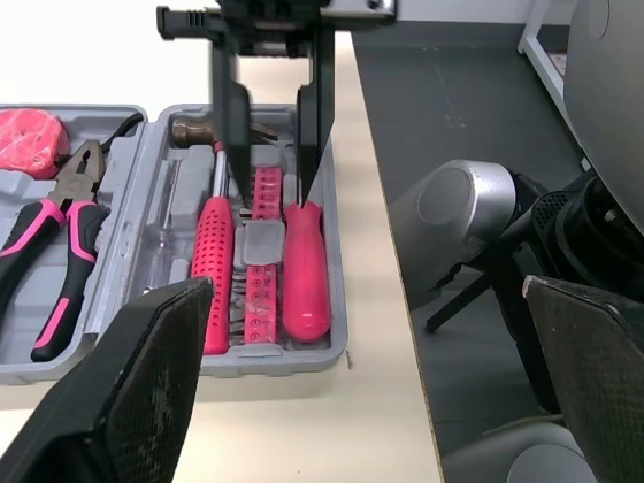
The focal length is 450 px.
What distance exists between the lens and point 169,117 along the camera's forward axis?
0.32 metres

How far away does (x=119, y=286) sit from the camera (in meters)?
0.23

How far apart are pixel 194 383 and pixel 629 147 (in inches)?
8.01

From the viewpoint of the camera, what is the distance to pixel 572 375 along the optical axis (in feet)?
0.27

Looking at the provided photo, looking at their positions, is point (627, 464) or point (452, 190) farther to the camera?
point (452, 190)

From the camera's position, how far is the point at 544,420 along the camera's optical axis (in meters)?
0.28

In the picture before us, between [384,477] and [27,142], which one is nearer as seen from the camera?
[384,477]

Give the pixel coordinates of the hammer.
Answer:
(208, 270)

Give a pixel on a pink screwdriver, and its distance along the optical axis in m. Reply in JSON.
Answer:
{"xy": [305, 270], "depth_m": 0.239}

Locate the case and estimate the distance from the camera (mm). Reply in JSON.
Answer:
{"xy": [290, 358], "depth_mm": 212}

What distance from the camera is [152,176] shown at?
0.28 m

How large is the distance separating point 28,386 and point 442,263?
31.4cm

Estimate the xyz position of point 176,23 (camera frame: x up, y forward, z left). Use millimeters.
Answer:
(88, 184, 59)

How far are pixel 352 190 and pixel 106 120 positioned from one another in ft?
0.58

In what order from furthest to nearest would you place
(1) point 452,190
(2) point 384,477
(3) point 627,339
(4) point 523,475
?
(1) point 452,190 → (4) point 523,475 → (2) point 384,477 → (3) point 627,339

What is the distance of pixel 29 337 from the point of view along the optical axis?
22.1 centimetres

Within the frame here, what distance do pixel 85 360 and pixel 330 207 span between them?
0.21 m

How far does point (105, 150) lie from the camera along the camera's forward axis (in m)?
0.31

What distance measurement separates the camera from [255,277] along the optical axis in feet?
0.79

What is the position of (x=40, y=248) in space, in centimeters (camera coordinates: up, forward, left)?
(-0.4, 25.3, 15.6)
